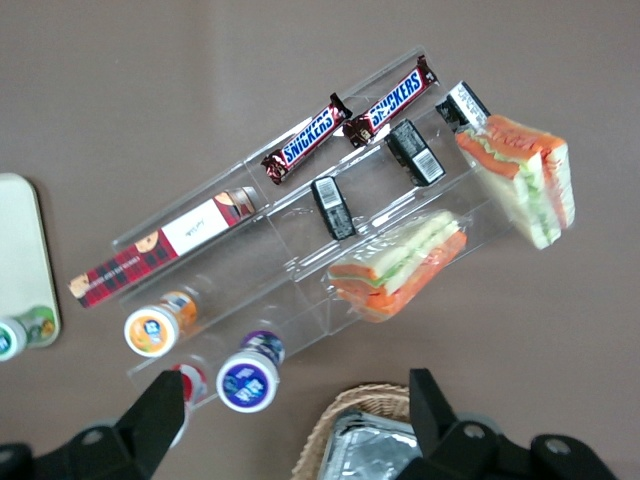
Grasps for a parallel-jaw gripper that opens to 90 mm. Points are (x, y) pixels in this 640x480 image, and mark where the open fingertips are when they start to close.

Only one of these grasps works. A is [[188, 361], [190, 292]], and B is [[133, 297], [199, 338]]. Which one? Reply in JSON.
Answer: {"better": "B", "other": "slips"}

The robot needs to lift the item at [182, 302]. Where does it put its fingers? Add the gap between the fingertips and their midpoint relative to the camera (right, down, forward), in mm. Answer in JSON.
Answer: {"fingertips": [[139, 298], [182, 352]], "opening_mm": 80, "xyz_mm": [-189, 99, 445]}

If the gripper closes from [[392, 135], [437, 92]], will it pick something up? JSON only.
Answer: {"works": false, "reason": "finger_hits_object"}

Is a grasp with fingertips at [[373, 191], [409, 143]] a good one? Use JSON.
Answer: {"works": false, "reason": "finger_hits_object"}

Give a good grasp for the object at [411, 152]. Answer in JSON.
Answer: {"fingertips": [[394, 193], [427, 120]]}

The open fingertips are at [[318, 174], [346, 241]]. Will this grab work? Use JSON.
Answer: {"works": false, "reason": "blocked"}

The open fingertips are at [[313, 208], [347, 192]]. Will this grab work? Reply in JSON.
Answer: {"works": true}

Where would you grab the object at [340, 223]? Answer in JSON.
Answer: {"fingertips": [[313, 216], [353, 199]]}

